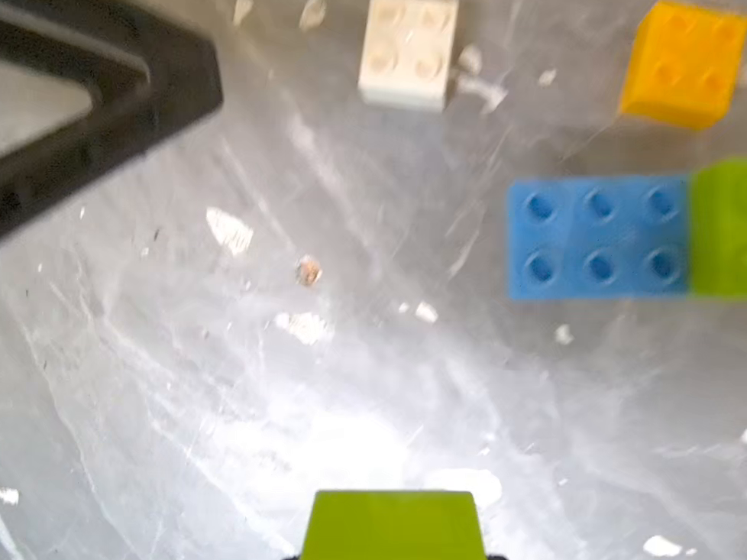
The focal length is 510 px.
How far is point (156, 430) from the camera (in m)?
0.216
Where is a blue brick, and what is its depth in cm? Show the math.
Location: (599, 234)
Opposite edges: (508, 240), (688, 235)
Apparent size = √((688 - 508)² + (240 - 235)²) = 180 px
True size ≈ 4.8 cm
Depth = focal length × true size / apparent size = 510 × 4.8 / 180 = 13.6 cm
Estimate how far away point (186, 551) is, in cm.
21.7
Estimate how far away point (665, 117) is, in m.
0.189
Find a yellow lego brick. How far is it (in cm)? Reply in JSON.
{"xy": [691, 40], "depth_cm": 17.0}
